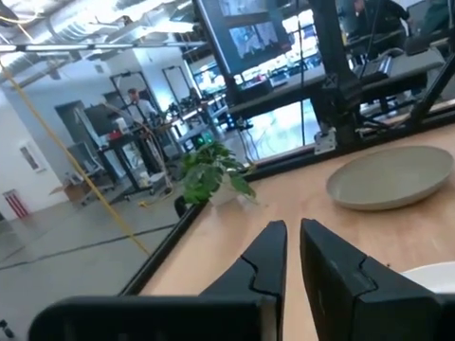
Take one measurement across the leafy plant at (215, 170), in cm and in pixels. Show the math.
Real size ≈ 13.4 cm
Edges: (184, 174), (246, 168)
Apparent size = sqrt((246 - 184)^2 + (174 - 168)^2) = 62 px
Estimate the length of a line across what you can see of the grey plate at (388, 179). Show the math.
Real size ≈ 18.7 cm
Edges: (329, 194), (452, 163)
Apparent size = sqrt((452 - 329)^2 + (194 - 163)^2) = 127 px
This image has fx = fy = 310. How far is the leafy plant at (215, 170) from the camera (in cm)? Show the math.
Distance = focal length * real size / apparent size = 310 * 13.4 / 62 = 67.0 cm
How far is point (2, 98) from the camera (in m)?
4.394
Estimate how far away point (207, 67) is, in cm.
441.7
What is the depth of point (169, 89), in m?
4.550
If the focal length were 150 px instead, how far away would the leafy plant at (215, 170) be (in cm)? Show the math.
Distance = focal length * real size / apparent size = 150 * 13.4 / 62 = 32.4 cm
